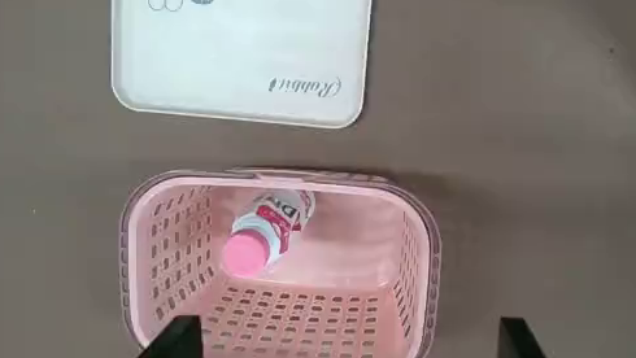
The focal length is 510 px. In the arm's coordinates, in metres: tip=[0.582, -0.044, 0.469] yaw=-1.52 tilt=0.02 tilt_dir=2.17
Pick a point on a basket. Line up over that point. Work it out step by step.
Basket: at (286, 331)
Where the gripper would land: (385, 150)
Gap right in the picture ≈ -0.111 m
Gap up in the picture ≈ -0.194 m
Picture right, in the arm's axes = (cos(yaw), sin(yaw)) = (cos(-1.52), sin(-1.52)) = (0.051, -0.999)
Picture up, in the arm's axes = (-sin(yaw), cos(yaw)) = (0.999, 0.051)
Move = gap right × picture right + gap up × picture up = -0.111 × (0.051, -0.999) + (-0.194) × (0.999, 0.051) = (-0.199, 0.101) m
New position = tip + move = (0.582, -0.044) + (-0.199, 0.101) = (0.383, 0.057) m
Distance to move = √((-0.199)² + 0.101²) = 0.223 m
Already lined up (within 0.02 m)? 0.223 ≥ 0.02, so no
